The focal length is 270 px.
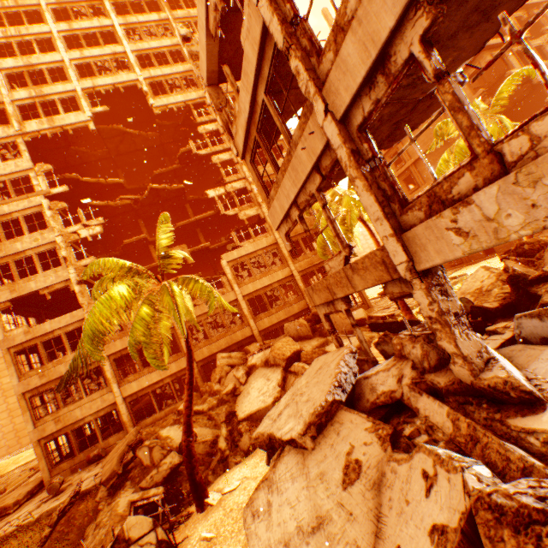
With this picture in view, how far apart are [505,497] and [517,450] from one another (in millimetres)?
1540

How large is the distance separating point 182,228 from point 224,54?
65.1 feet

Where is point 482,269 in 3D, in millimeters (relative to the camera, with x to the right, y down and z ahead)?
(8358, -189, 10984)

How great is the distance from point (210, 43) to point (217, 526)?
535 inches

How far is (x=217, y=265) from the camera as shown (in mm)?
35594

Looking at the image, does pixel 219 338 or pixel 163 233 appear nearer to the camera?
pixel 163 233

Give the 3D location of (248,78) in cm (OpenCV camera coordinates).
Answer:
(-67, -520, 729)

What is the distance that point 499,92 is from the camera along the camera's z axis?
16500 millimetres

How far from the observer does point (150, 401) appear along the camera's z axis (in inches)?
1265

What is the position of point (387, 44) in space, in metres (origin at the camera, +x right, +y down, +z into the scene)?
(1.52, -3.08, 3.67)

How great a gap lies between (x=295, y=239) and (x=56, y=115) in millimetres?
23524

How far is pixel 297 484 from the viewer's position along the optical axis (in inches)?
195

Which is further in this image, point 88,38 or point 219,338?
point 88,38

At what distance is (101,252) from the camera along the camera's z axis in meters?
29.3

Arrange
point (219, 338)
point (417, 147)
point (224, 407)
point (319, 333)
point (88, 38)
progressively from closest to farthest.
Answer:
point (417, 147) → point (224, 407) → point (319, 333) → point (219, 338) → point (88, 38)

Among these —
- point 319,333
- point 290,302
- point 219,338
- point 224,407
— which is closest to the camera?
point 224,407

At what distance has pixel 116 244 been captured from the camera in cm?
3111

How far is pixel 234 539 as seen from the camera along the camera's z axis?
18.3 ft

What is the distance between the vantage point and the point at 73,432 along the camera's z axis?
56.8 feet

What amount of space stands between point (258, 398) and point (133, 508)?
6.20 metres

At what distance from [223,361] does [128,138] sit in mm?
22586

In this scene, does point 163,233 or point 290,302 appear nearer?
point 163,233

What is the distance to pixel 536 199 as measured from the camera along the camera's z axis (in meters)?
2.83
